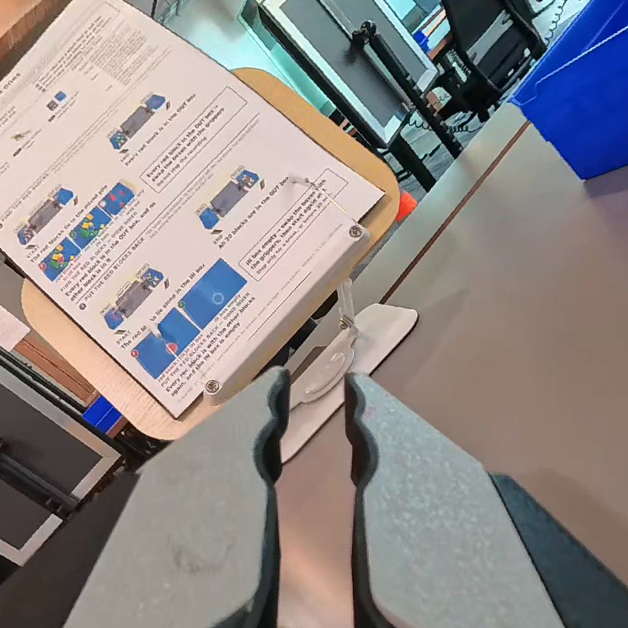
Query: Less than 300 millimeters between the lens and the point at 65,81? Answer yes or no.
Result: No
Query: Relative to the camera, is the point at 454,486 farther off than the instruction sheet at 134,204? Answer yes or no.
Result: No
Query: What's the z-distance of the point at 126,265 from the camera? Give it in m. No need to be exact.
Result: 0.52 meters
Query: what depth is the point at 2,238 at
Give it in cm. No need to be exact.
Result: 55 centimeters
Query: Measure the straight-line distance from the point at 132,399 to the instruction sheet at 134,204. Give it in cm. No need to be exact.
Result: 19 centimeters
